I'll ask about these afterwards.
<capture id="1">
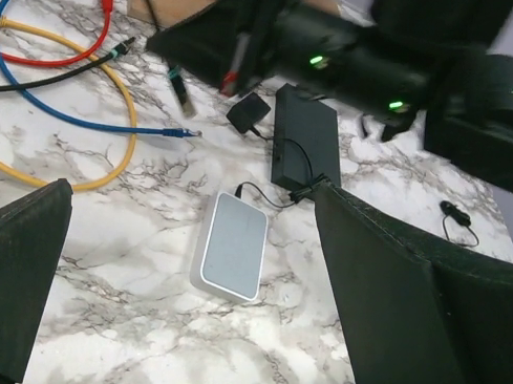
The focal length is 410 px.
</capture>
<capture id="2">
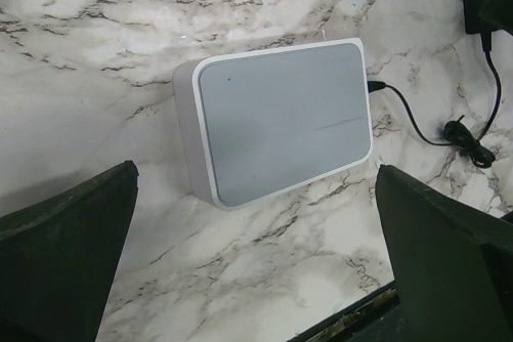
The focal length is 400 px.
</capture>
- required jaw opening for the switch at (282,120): 6.9 cm
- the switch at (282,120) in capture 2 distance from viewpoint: 19.2 cm
